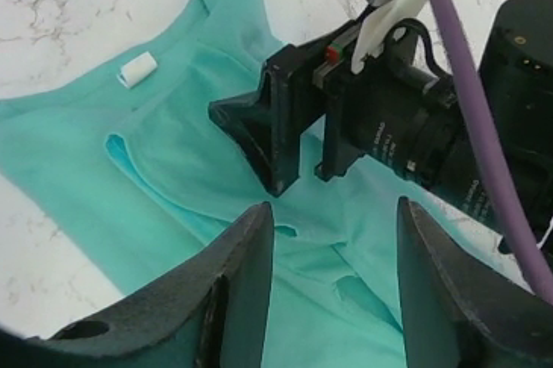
The gap between the jaw tips and the teal cloth at pixel (73, 138) is about 11.4 inches.
